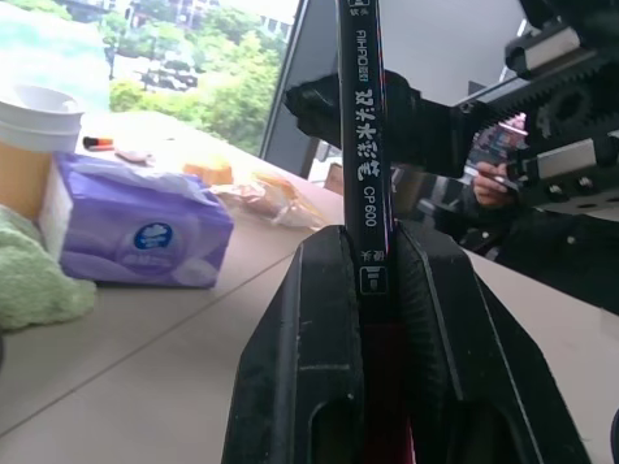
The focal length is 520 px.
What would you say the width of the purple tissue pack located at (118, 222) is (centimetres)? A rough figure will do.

About 8 centimetres

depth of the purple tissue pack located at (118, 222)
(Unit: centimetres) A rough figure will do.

About 33 centimetres

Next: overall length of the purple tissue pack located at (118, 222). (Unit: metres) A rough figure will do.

About 0.13 metres

